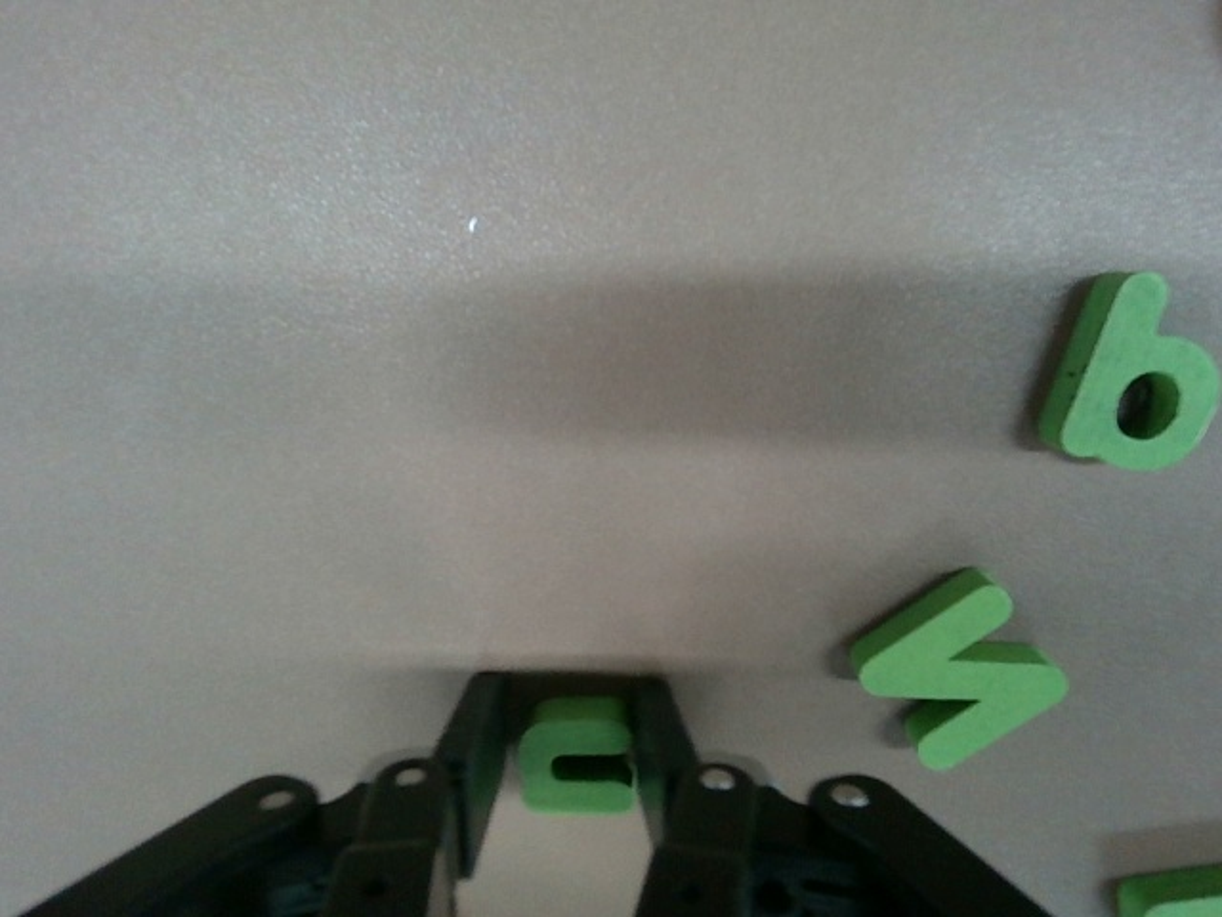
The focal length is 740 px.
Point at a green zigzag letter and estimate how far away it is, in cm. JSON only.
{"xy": [982, 688], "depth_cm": 14.2}
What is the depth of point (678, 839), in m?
0.097
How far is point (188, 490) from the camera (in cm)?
14.9
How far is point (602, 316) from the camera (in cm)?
13.7
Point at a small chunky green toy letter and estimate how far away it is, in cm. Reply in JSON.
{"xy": [575, 746], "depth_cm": 14.8}
